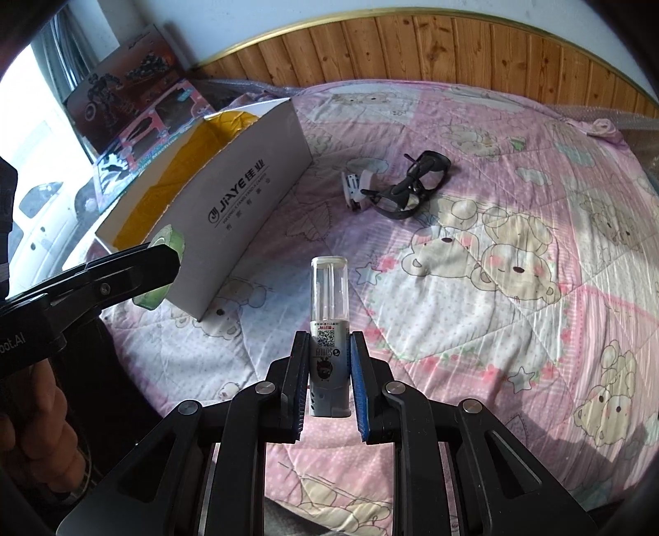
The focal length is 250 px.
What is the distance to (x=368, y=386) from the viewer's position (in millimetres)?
79

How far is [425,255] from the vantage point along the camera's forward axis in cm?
25.0

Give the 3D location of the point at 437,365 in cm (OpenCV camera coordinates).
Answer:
(9.4, 7.8, 19.1)

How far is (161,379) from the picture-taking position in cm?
25.0

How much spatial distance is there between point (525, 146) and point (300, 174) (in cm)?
40.8

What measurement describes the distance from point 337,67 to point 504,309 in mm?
703

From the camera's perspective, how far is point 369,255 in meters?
0.269

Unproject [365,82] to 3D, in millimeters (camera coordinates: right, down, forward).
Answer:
(104, -510, 533)

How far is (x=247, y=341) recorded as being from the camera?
0.251m

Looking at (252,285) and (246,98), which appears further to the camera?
(246,98)

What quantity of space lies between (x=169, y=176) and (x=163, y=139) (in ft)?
1.206

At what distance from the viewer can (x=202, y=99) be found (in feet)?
1.936

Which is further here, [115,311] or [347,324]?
[115,311]

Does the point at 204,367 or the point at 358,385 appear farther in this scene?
the point at 204,367

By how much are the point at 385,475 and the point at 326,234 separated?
0.259m

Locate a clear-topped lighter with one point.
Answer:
(330,330)

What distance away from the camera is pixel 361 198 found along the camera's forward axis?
295 mm

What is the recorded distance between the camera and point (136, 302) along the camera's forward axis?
10.5cm
